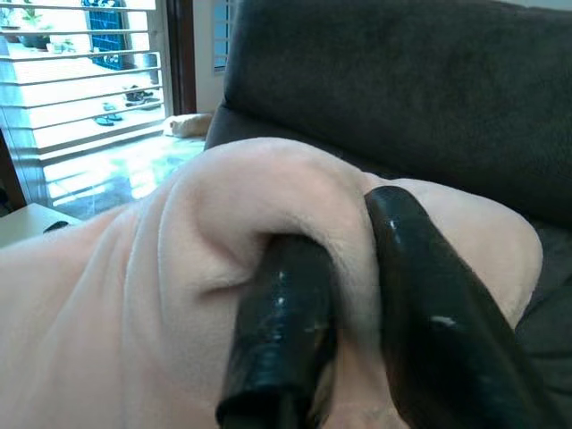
Compute the depth of the point at [262, 179] in camera coordinates. (Unit: millimeters) 74 millimeters.
Compute the depth of the point at [264, 182] in camera coordinates. (Unit: millimeters) 73 millimeters.
Compute the depth of the point at [243, 62] in camera coordinates. (Unit: millimeters) 556 millimeters.
Compute the depth of the point at [563, 297] in camera coordinates. (Unit: millimeters) 403 millimeters.
Compute the depth of the point at [447, 218] in camera coordinates. (Unit: millimeters) 101 millimeters.
Compute the depth of the point at [367, 319] in camera coordinates. (Unit: millimeters) 68 millimeters.
